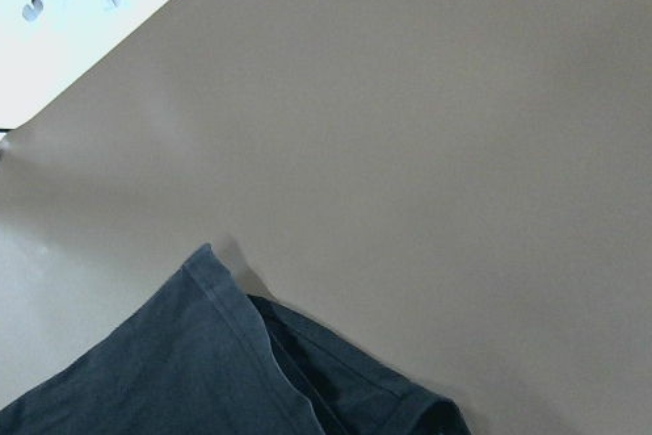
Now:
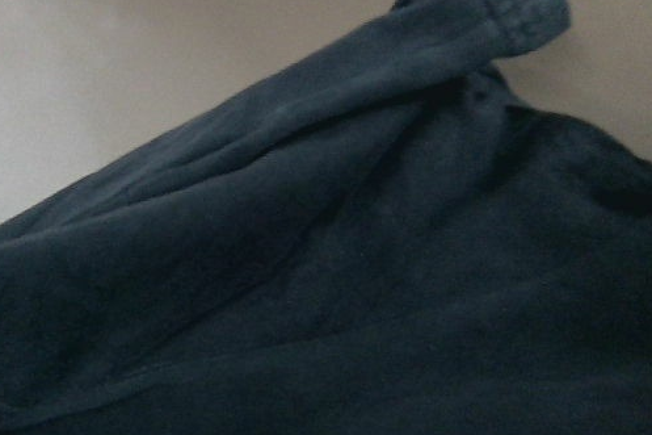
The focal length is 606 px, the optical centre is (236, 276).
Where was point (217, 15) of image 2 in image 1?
[102, 230]
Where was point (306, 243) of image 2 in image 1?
[144, 363]
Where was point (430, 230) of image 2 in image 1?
[202, 346]
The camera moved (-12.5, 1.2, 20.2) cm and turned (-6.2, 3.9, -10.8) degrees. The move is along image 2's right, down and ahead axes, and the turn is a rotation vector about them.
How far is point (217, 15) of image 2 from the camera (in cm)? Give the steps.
Same point in image 1: (102, 230)
Lens distortion: small
With the camera's turn undone = (102, 230) rotated by (6.2, -3.9, 10.8) degrees = (73, 133)
Shift in x = 73 - 217 = -144 px
Pixels from centre = 73 - 236 = -163 px
Depth = (focal length * move right - pixels from centre * move ahead) / shift = (606 * (-12.5) - (-163) * 20.2) / (-144) = (-7575 - (-3292.6)) / (-144) = -4282.4 / (-144) = 29.7 cm
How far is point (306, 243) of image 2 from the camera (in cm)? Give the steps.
Same point in image 1: (144, 363)
Lens distortion: small
With the camera's turn undone = (144, 363) rotated by (6.2, -3.9, 10.8) degrees = (94, 275)
Shift in x = 94 - 306 = -212 px
Pixels from centre = 94 - 236 = -142 px
Depth = (focal length * move right - pixels from centre * move ahead) / shift = (606 * (-12.5) - (-142) * 20.2) / (-212) = (-7575 - (-2868.4)) / (-212) = -4706.6 / (-212) = 22.2 cm
